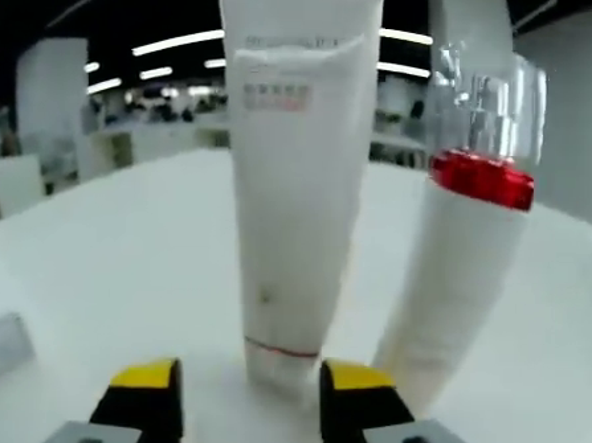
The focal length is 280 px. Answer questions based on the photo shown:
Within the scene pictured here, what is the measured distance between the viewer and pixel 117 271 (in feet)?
0.743

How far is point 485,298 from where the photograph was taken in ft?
0.249

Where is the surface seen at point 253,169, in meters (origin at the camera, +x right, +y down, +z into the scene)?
(-0.015, -0.018, 0.096)

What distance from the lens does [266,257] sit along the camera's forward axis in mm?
107

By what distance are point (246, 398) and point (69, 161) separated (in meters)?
3.857

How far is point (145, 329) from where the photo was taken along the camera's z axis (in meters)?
0.166

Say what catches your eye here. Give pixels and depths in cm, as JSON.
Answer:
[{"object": "white tube", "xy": [298, 175], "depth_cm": 9.3}, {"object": "white table", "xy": [99, 267], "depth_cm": 22.8}]

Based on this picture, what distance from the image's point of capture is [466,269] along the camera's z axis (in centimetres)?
7.6

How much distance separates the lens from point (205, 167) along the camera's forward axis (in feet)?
2.173

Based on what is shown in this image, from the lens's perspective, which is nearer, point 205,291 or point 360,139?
point 360,139

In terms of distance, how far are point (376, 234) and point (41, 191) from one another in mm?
2085

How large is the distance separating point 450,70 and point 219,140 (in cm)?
241.2

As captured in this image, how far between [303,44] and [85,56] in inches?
198.79

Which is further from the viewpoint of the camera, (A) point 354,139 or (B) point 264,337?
(B) point 264,337

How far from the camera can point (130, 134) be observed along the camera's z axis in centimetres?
254.1

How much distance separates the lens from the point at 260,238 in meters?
0.106

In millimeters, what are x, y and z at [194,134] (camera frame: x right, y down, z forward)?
(-932, -836, 2419)
